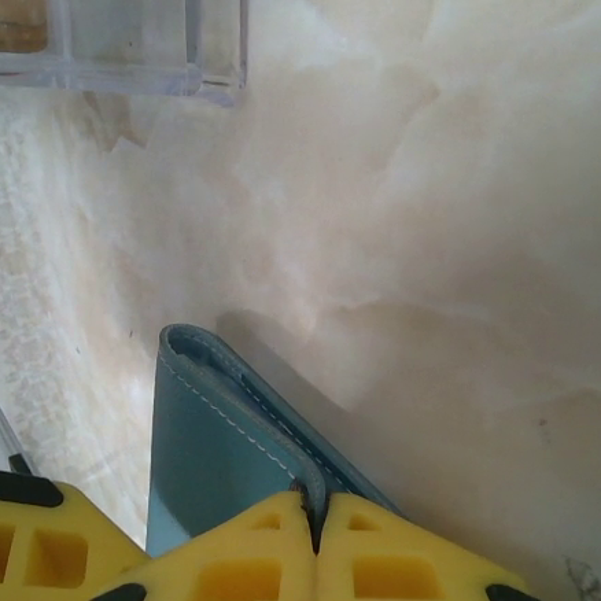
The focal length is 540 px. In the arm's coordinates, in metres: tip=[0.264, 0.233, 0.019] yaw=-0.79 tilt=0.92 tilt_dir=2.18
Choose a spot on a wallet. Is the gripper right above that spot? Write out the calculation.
Wallet: pixel (231, 445)
Where the gripper would land: (364, 501)
Error right in the image ~ -0.025 m
Error up in the image ~ 0.006 m
Image right, in the arm's axes = (cos(yaw), sin(yaw)) = (cos(-0.79), sin(-0.79)) = (0.704, -0.710)
Image up, in the arm's axes = (-sin(yaw), cos(yaw)) = (0.710, 0.704)
Move = error right * image right + error up * image up = -0.025 * (0.704, -0.710) + 0.006 * (0.710, 0.704) = (-0.013, 0.022) m
Goal = tip + move = (0.264, 0.233) + (-0.013, 0.022) = (0.251, 0.255) m
Length of the move = sqrt((-0.013)**2 + 0.022**2) = 0.026 m
Lined up (within 0.02 m)? 0.026 >= 0.02, so no
